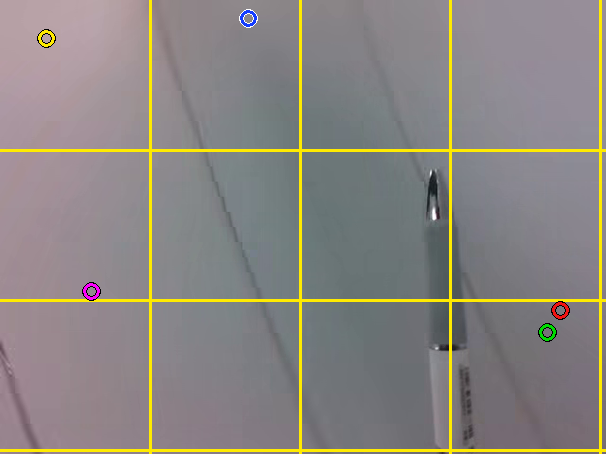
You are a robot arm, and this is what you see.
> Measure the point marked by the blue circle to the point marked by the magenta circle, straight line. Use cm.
42.7 cm
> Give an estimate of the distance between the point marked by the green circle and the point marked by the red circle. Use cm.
2.4 cm
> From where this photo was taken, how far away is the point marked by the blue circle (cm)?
72.6 cm
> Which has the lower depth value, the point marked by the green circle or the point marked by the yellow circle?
the point marked by the green circle
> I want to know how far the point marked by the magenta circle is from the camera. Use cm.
80.4 cm
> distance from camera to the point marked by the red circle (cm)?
47.3 cm
